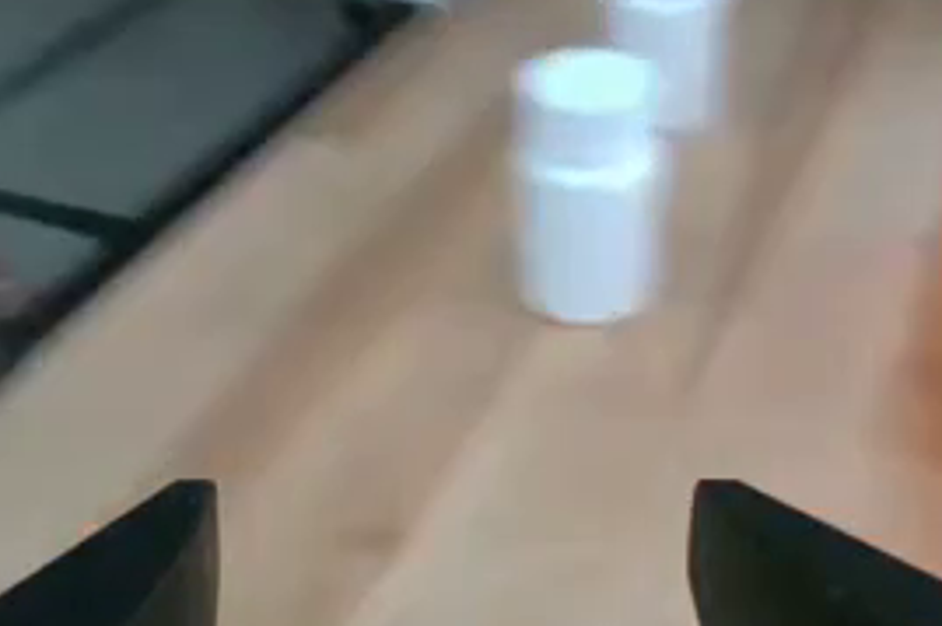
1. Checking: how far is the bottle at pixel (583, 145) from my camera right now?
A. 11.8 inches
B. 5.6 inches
A
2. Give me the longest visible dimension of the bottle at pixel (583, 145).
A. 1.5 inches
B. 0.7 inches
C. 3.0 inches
C
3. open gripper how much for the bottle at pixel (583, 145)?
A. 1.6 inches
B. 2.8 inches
A
